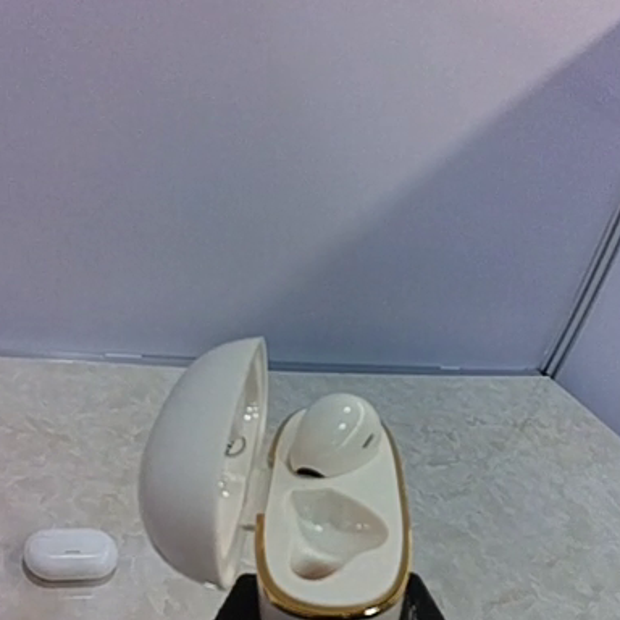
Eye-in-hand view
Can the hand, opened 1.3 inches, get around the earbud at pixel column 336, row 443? yep
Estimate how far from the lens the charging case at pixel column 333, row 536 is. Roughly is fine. 8 centimeters
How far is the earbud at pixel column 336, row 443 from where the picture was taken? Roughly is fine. 9 centimeters
